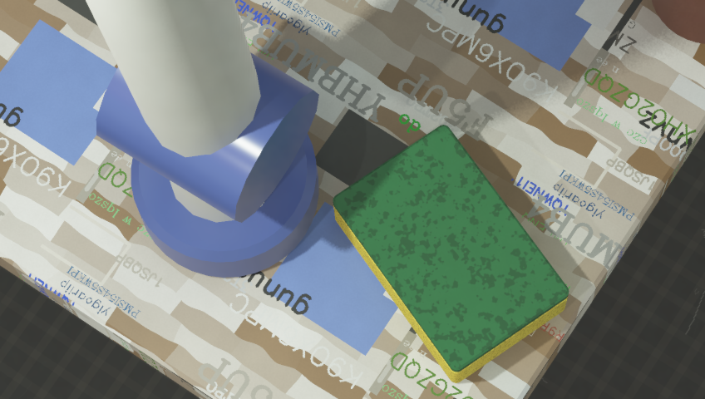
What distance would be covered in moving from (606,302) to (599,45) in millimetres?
643

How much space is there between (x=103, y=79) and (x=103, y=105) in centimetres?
14.6

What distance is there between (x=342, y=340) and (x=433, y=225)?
0.224ft

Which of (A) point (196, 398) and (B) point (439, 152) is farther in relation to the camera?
(A) point (196, 398)

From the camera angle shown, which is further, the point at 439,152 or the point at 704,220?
the point at 704,220

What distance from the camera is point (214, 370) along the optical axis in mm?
1065

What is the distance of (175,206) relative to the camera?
1050 millimetres

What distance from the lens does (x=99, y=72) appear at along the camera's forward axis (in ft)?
3.629

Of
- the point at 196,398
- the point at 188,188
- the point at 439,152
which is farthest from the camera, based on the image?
the point at 196,398

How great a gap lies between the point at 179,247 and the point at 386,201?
3.71 inches

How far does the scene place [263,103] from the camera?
37.36 inches

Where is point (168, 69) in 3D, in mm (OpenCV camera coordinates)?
(-65, -46, 838)

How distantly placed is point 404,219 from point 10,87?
7.90 inches

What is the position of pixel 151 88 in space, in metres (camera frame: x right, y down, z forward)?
(-0.073, -0.041, 0.864)

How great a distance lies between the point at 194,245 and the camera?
3.428ft

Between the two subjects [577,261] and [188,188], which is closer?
[188,188]

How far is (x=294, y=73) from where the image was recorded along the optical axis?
1103 mm

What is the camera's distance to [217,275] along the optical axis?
1070 millimetres

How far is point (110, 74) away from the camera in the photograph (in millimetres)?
1106

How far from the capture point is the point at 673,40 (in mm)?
1103

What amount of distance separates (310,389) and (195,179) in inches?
5.76

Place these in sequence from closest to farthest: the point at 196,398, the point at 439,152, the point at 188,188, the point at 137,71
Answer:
the point at 137,71 < the point at 188,188 < the point at 439,152 < the point at 196,398

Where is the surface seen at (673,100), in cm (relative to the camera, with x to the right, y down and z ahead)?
(14.9, -4.6, 109.5)
